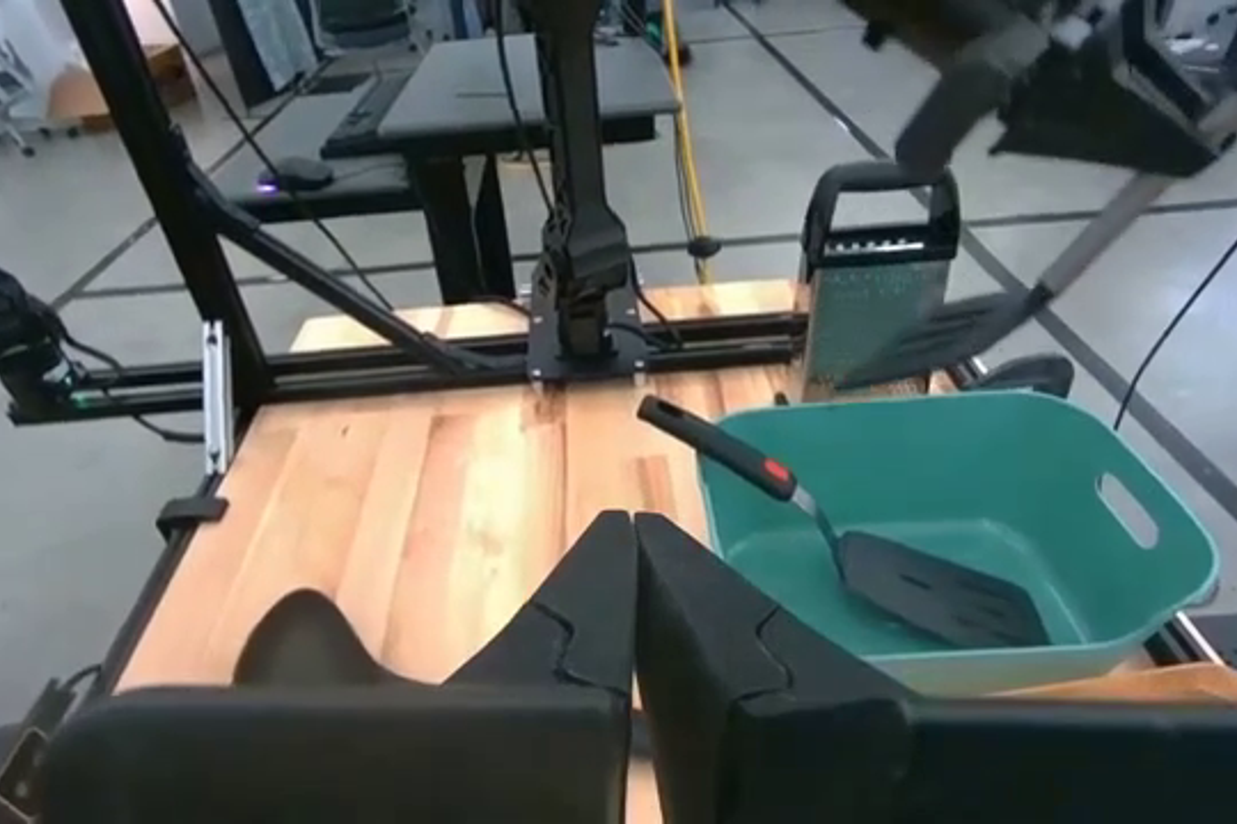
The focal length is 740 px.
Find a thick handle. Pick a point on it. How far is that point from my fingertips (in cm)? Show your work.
Where the fingertips would meet: at (643, 543), depth ≈ 10.9 cm
Thick handle: at (686, 426), depth ≈ 50.5 cm
Forward = object depth - fingertip depth = 50.5 - 10.9 = 39.6 cm
Right of the fingertips ≈ 6.7 cm
Down from the fingertips ≈ -1.2 cm
Distance = √(forward² + right² + down²) = √(39.6² + 6.7² + (-1.2)²) = 40.2 cm
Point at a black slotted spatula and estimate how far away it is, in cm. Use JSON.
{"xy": [967, 607], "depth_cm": 50.3}
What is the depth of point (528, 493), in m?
0.67
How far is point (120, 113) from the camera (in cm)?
61.9
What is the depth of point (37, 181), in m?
4.53
